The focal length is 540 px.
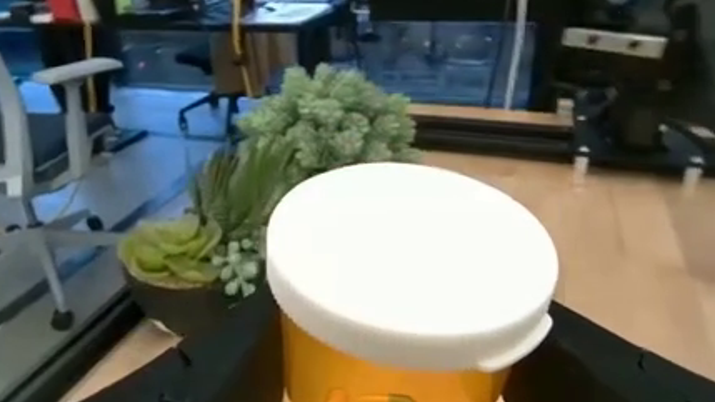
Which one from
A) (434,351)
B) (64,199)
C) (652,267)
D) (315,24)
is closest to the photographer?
(434,351)

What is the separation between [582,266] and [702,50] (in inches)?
9.20

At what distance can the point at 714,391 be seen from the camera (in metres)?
0.064

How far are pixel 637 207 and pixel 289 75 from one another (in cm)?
35.2

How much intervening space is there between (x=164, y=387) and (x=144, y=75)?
389.8cm

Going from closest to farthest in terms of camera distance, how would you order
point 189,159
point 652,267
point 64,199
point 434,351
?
point 434,351 < point 652,267 < point 64,199 < point 189,159

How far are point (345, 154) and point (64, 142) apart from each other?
148.0cm

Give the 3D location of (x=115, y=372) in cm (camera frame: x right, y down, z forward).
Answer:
(-15.7, 11.2, 34.0)

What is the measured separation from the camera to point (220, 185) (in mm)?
361

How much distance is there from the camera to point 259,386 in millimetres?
77

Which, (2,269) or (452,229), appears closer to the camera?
(452,229)

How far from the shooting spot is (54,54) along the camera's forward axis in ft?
7.188

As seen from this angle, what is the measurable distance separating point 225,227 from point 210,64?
283.0 centimetres

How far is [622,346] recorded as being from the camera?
0.076 m

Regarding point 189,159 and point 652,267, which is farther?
point 189,159

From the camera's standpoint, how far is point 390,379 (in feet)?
0.241

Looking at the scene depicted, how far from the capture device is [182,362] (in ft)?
0.229

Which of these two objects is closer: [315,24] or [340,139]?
[340,139]

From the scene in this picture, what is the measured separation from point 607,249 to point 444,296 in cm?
43.7

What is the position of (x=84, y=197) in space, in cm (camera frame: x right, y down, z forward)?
(-126.4, -1.5, 242.6)

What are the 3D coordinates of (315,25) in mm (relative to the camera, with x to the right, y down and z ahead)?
(-148, -612, 1898)

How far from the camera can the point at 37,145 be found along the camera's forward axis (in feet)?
5.028

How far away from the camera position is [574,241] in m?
0.477
